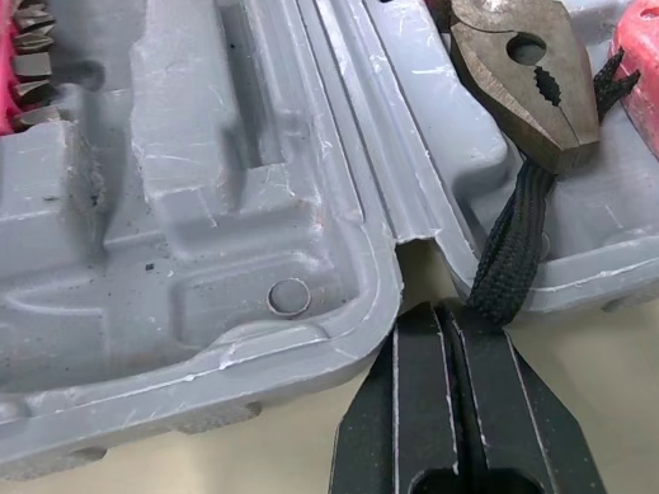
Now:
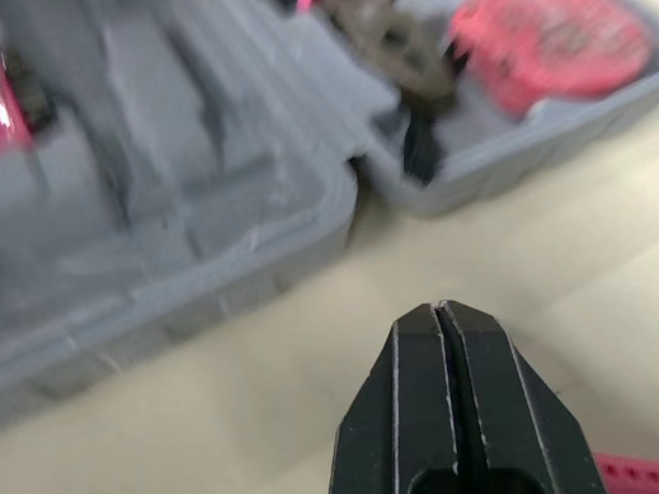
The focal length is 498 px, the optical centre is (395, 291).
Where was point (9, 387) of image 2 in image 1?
out of view
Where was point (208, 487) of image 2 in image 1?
out of view
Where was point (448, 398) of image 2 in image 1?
on the gripper
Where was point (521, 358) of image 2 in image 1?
on the gripper
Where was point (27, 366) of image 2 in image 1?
out of view
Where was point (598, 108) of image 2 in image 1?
out of view
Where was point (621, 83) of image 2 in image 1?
out of view
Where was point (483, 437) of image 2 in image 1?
on the gripper
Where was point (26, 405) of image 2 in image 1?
out of view
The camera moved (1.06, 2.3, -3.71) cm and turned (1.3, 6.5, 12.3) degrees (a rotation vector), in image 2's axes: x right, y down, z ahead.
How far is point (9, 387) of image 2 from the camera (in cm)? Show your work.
Match in image 1: out of view, so can't triangulate
Depth by eye ≈ 9.6 cm
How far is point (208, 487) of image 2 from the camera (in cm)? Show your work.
Match in image 1: out of view, so can't triangulate
Depth by eye ≈ 10.0 cm
